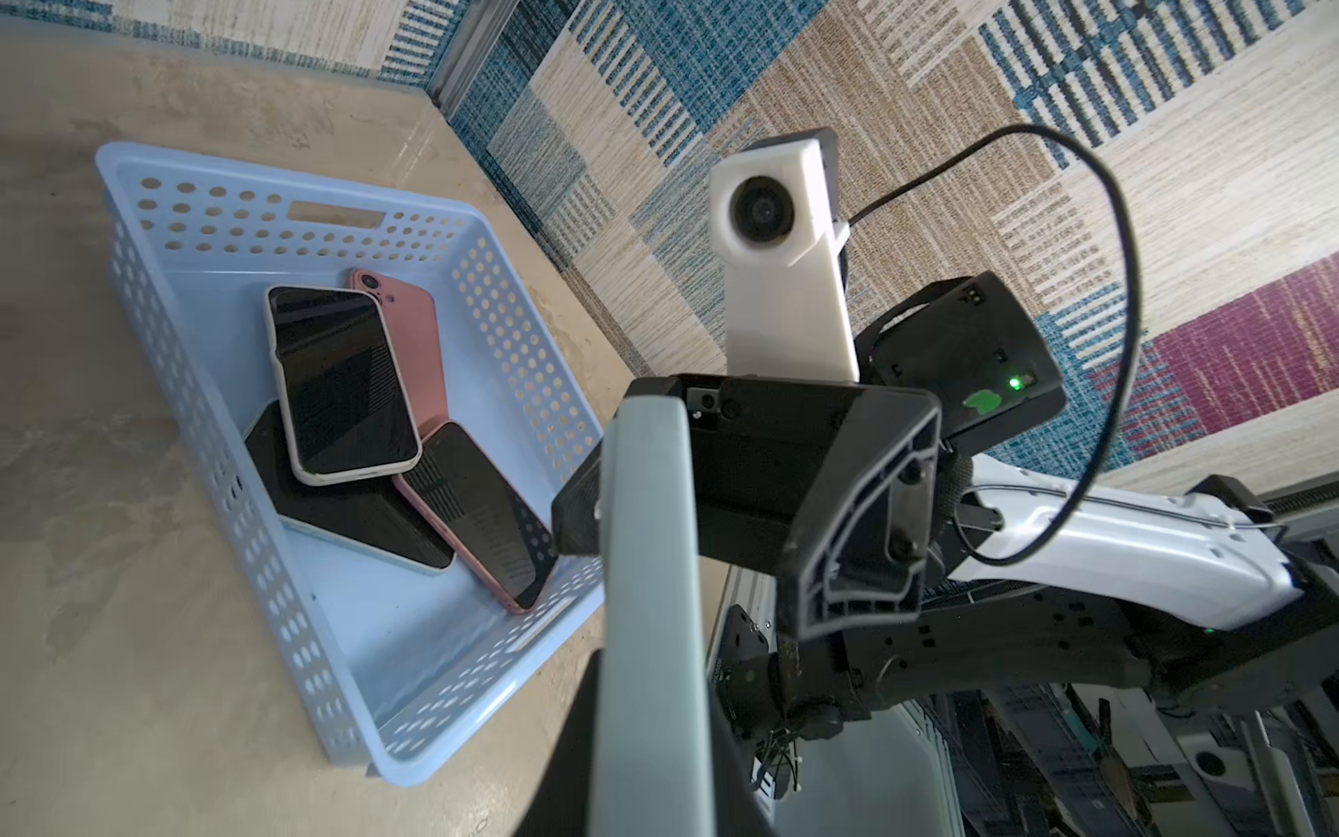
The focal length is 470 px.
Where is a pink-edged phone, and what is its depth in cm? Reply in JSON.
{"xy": [406, 303], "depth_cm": 41.3}
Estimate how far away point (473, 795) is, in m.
0.290
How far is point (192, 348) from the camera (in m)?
0.225
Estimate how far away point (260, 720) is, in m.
0.239
